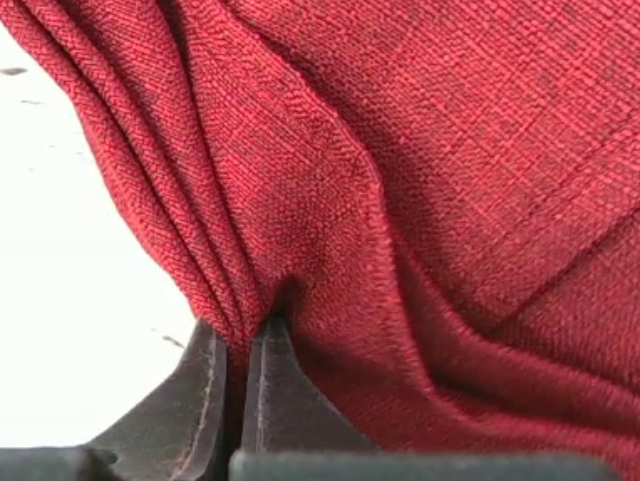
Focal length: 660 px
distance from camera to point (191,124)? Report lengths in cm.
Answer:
~13.0 centimeters
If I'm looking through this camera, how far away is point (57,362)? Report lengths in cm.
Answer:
~20.6 centimeters
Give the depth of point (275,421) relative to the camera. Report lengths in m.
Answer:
~0.086 meters
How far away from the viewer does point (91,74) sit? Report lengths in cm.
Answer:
~12.5 centimeters
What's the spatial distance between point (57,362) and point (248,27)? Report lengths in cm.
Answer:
~13.5 centimeters
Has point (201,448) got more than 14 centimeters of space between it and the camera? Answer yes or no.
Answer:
no
